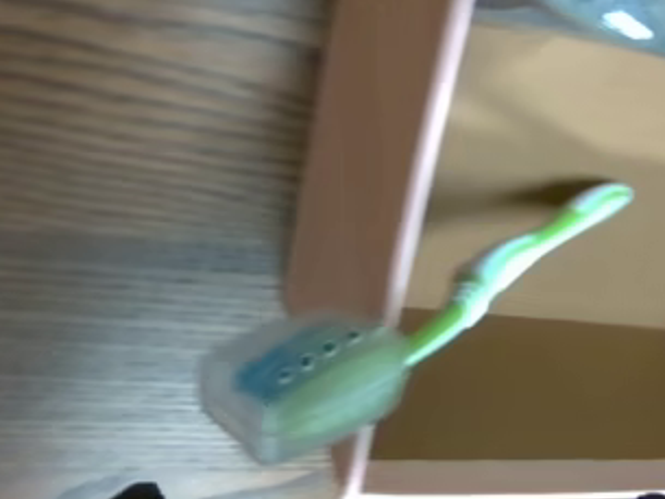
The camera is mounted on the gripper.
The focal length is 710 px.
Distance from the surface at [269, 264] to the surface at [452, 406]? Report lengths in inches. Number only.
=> 3.2
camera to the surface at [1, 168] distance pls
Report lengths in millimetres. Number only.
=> 215
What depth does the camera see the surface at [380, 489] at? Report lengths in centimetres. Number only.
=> 15.8
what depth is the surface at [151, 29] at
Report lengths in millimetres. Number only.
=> 209
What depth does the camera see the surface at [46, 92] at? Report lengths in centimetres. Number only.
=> 21.0
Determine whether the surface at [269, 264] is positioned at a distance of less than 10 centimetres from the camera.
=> No.
